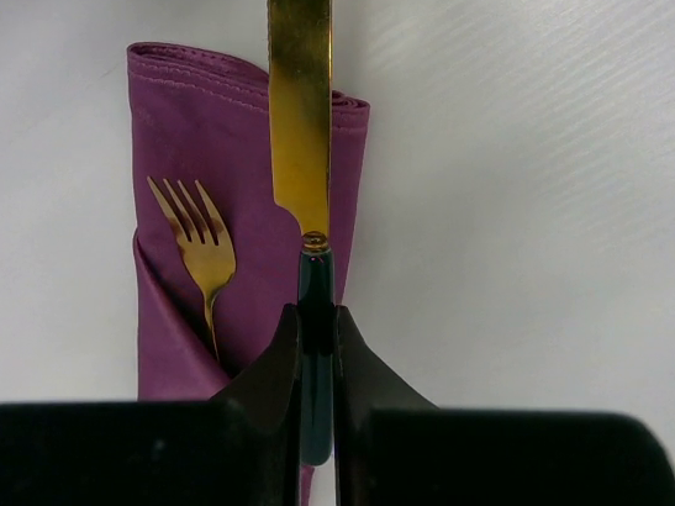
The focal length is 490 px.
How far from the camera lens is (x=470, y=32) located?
0.482ft

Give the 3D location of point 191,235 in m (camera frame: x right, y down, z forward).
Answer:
(-0.055, -0.007, 0.183)

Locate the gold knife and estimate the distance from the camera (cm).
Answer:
(300, 98), 12.0 cm

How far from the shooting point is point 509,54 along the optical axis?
0.147m

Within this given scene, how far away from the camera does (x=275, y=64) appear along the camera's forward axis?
117mm

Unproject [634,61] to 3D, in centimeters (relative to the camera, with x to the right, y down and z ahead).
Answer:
(8.6, -5.6, 14.2)

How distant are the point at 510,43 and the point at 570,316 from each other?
0.099 m

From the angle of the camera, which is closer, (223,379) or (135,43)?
(135,43)

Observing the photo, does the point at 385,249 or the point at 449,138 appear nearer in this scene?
the point at 449,138

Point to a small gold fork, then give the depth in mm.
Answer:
[196, 227], 181 mm

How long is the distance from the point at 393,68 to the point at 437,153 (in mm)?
31

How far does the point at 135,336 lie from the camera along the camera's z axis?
22.9 centimetres

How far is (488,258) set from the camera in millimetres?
177

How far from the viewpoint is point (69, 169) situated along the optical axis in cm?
19.6

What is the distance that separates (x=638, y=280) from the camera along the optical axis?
0.169 m

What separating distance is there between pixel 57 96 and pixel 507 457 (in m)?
0.206

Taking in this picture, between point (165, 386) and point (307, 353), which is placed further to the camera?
point (165, 386)

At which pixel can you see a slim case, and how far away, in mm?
(242, 172), 163 mm

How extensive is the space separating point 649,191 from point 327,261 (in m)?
0.107

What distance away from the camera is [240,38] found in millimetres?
160
